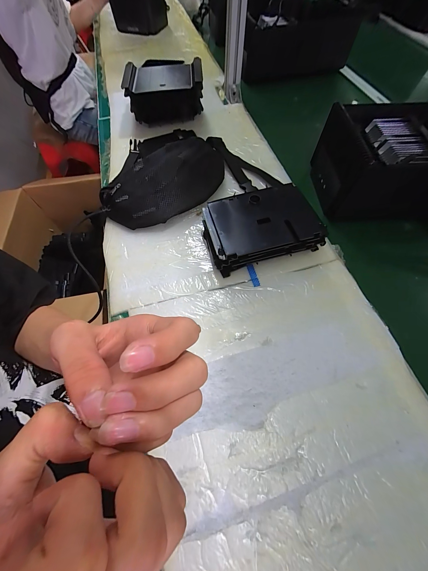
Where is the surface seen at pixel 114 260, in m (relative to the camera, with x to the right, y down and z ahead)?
(-0.192, -0.048, 0.431)

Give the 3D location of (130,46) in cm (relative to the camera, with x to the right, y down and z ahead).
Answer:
(-33.8, -96.8, 90.6)

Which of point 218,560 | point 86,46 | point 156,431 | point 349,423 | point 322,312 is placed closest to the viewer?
point 156,431

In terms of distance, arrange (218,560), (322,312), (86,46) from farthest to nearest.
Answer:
(86,46), (322,312), (218,560)

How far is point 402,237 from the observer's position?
467 mm

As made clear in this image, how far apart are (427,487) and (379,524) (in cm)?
7.3

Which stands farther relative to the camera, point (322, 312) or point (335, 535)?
point (322, 312)

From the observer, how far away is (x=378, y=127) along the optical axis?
0.438m

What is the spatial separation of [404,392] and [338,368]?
8.8 centimetres

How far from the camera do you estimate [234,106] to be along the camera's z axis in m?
0.666

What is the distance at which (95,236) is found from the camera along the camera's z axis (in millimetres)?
1267

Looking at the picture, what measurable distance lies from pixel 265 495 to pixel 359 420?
6.07 inches

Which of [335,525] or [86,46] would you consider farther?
[86,46]

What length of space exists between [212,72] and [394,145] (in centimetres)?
70.6

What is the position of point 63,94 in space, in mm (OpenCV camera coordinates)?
(-642, -819, 957)

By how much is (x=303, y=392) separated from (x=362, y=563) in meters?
0.169

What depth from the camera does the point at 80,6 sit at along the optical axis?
3.327 ft

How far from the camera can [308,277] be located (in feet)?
1.318

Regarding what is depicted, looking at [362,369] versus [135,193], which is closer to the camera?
[362,369]

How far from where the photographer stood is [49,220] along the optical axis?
3.778 ft

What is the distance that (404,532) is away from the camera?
249 mm

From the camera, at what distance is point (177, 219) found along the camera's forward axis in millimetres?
476

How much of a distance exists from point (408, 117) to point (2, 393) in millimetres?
765
